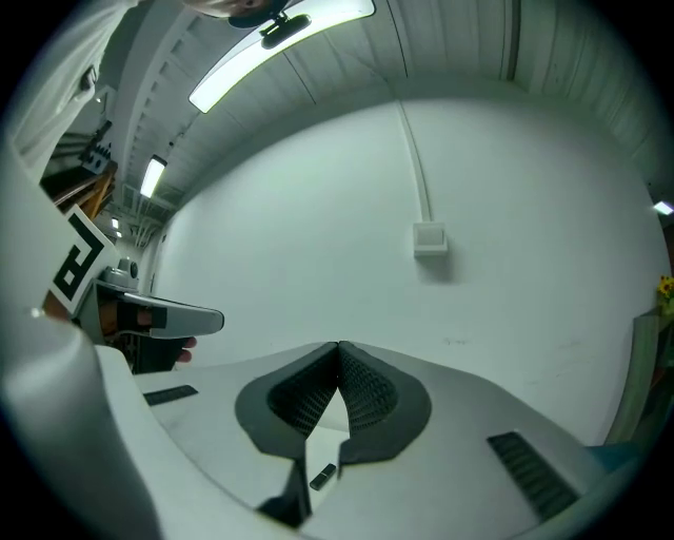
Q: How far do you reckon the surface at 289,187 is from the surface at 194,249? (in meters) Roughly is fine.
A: Straight line: 1.08 m.
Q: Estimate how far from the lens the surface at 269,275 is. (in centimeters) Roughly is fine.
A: Approximately 63 cm.
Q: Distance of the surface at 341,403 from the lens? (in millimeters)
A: Close to 399 mm.
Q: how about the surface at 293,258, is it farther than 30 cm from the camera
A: yes
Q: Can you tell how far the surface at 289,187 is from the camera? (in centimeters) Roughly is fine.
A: The camera is 72 cm from the surface at 289,187.
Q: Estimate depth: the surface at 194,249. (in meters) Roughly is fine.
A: Roughly 1.09 m from the viewpoint.
